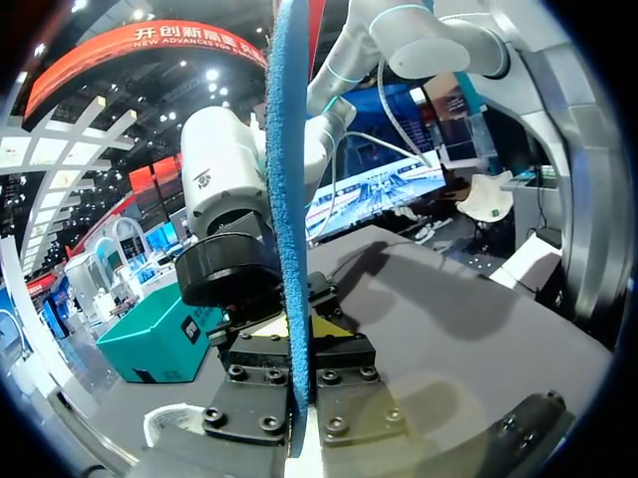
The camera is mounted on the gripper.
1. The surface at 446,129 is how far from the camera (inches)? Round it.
146 in
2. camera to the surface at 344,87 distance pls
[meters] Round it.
0.40 m
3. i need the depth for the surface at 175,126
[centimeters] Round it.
470 cm
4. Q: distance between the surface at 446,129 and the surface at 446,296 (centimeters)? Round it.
520 cm
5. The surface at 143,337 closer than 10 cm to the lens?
nope
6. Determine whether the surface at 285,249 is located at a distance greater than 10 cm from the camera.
nope
